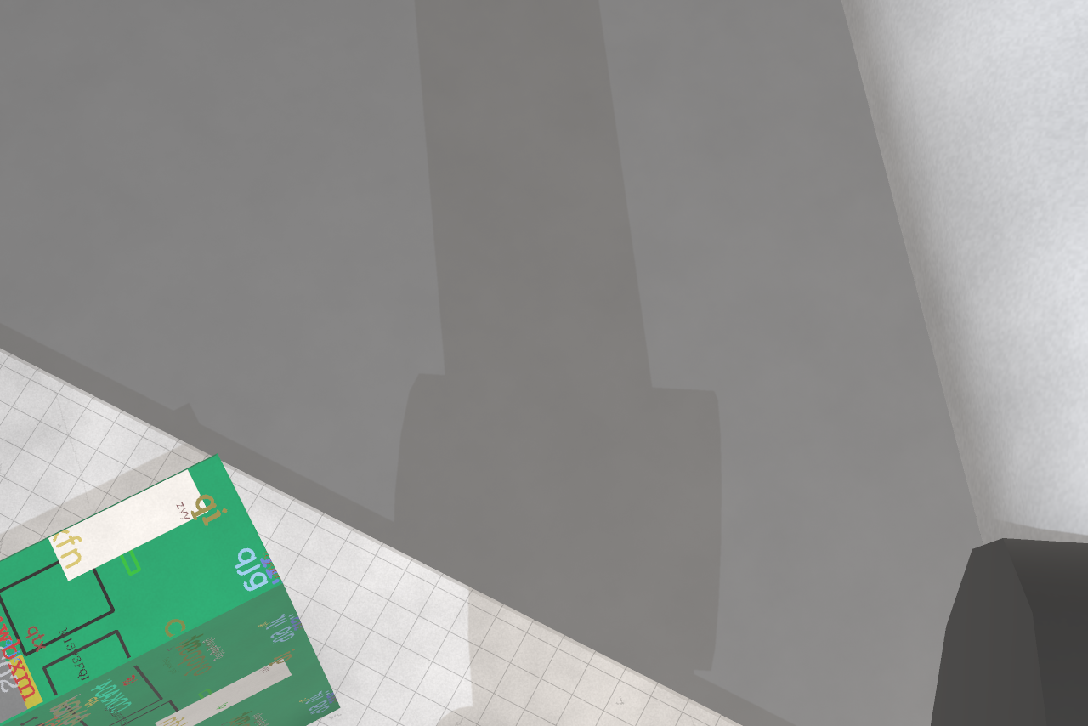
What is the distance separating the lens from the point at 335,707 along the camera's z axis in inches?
35.58

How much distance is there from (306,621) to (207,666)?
15.6 centimetres

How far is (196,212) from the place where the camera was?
1692 mm

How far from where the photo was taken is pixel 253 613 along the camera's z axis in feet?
2.44

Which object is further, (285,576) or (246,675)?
(285,576)

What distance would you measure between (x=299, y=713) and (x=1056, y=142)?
0.63m

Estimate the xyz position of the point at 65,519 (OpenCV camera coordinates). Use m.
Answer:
(-0.210, 0.069, 0.942)

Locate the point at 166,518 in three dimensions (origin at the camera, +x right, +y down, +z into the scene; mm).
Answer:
(-130, 54, 739)

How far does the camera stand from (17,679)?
719 millimetres

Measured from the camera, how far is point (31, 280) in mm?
1672

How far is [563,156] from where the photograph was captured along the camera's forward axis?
1706 mm

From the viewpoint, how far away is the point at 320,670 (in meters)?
0.84

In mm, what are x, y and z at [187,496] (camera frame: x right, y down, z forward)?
(-123, 46, 742)

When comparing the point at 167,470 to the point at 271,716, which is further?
the point at 167,470

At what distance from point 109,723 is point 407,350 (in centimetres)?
88.9

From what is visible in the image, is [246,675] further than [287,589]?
No

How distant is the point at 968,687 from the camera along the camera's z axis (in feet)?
0.92

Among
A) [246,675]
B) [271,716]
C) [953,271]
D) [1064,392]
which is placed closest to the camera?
[1064,392]

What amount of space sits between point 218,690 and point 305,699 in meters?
0.07

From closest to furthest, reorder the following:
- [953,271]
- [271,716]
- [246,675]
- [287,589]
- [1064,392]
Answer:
[1064,392] → [953,271] → [246,675] → [271,716] → [287,589]

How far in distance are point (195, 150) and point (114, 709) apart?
3.299 feet

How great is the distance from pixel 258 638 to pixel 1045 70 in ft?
1.68

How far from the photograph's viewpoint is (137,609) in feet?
2.39
